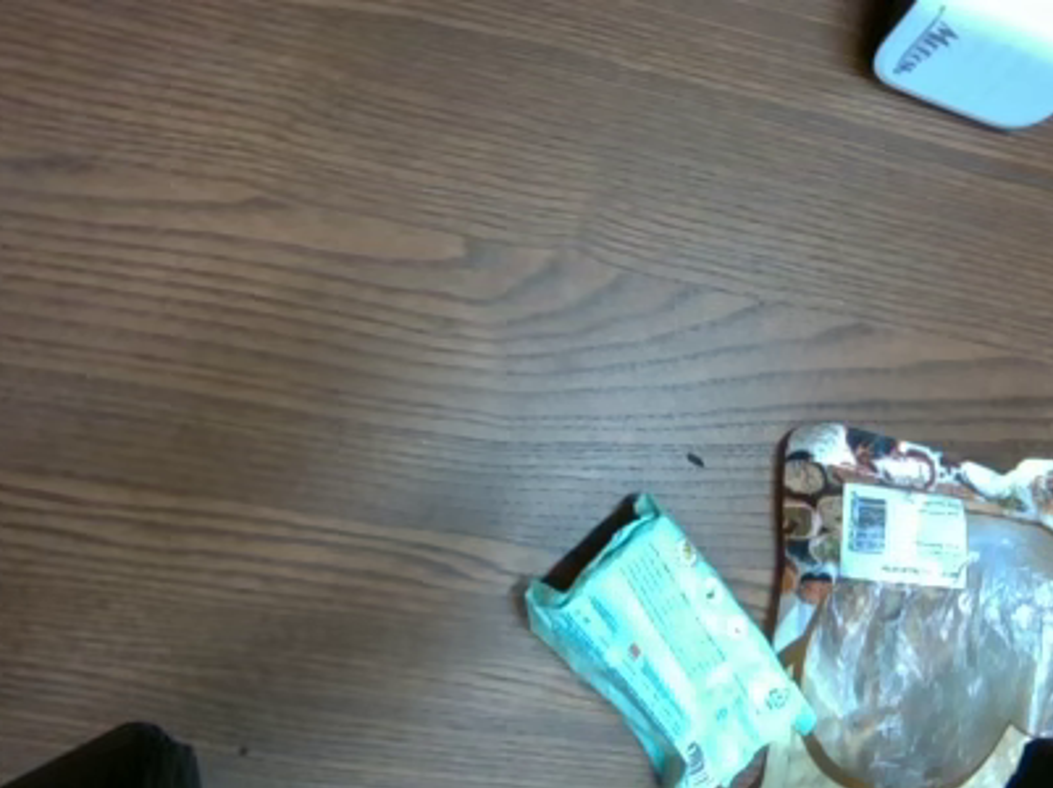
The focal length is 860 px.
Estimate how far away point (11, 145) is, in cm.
32.1
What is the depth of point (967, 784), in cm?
34.3
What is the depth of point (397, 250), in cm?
34.9
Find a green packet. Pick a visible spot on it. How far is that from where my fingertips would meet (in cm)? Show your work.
Where the fingertips would meet: pixel (587, 778), depth ≈ 9.5 cm
Green packet: pixel (647, 626), depth ≈ 33.8 cm
Ahead = object depth − fingertip depth = 33.8 − 9.5 = 24.3 cm
Right of the fingertips ≈ 2.1 cm
Down from the fingertips ≈ 2.6 cm
Distance = √(ahead² + right² + down²) = √(24.3² + 2.1² + 2.6²) = 24.5 cm
